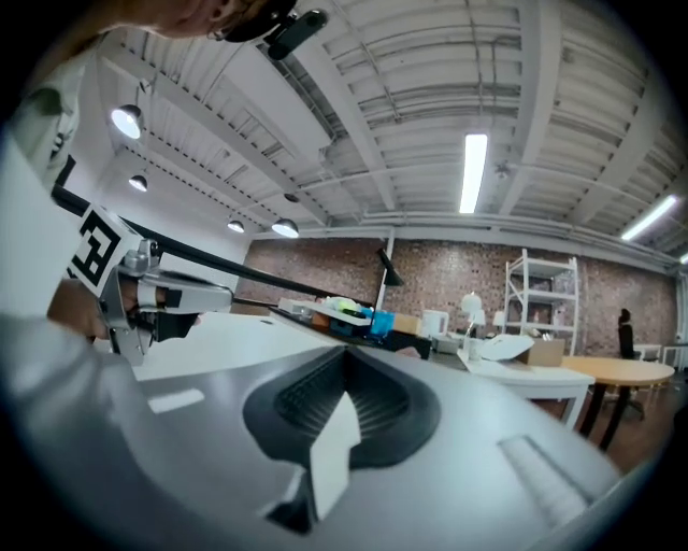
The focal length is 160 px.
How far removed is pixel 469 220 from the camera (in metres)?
2.226

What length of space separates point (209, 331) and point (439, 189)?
309.2 centimetres

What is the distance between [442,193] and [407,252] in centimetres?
121.7

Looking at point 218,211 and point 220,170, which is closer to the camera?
point 220,170

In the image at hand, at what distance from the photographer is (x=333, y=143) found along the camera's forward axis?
199.4 cm

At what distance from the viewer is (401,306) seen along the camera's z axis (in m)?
2.729

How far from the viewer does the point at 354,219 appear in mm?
3864

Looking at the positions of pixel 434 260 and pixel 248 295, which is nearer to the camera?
pixel 434 260

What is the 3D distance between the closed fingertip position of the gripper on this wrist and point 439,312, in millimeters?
1249

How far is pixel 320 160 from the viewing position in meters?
1.957

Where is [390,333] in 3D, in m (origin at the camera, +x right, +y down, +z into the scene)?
(0.201, 0.292, 0.693)

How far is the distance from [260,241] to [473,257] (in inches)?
257.01

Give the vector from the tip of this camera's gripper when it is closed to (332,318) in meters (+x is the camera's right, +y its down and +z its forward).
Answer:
(-0.068, 0.218, 0.760)

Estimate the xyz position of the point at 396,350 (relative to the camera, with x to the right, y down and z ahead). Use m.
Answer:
(0.220, 0.361, 0.656)

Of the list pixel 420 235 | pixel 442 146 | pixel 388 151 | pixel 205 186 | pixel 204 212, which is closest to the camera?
pixel 442 146

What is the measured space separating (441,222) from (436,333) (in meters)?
2.183

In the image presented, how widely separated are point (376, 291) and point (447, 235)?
5.566 ft

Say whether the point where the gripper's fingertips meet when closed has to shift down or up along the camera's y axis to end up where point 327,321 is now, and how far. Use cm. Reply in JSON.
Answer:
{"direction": "down", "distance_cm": 24.4}

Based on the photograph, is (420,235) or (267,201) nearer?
(420,235)

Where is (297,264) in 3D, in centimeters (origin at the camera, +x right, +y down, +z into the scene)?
(-135.8, -12.6, 436.6)

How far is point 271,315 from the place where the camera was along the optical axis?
1.068 metres

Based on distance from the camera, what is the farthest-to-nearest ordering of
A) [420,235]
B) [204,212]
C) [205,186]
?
[204,212] → [205,186] → [420,235]

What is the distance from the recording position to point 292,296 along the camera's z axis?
4125 millimetres

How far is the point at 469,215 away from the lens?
2.137 meters

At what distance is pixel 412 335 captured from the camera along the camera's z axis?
2.232 feet

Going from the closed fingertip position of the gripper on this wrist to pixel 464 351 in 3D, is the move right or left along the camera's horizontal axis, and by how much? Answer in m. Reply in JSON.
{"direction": "right", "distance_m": 0.702}

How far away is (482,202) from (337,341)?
10.170 feet
